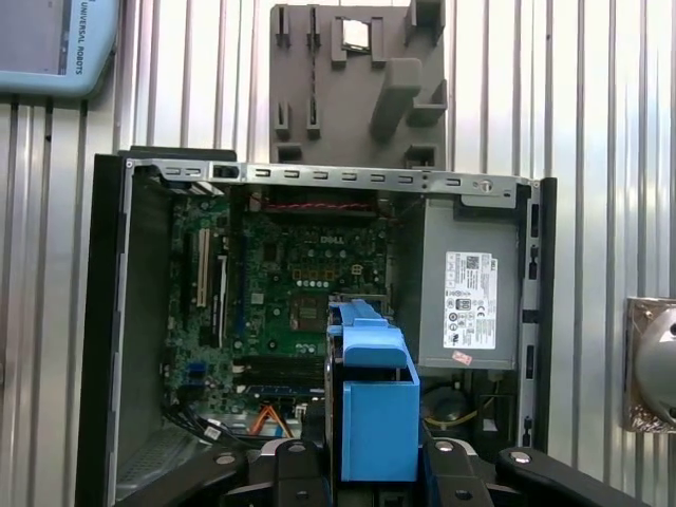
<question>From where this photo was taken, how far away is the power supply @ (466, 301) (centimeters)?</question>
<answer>Depth: 34 cm.</answer>
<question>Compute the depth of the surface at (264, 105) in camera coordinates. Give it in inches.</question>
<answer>20 in, roughly.</answer>
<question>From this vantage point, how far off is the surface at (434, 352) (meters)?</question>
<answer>0.34 m from the camera.</answer>
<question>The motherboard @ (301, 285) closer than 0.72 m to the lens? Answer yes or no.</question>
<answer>yes</answer>
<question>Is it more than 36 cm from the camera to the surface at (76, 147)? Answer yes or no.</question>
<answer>yes</answer>
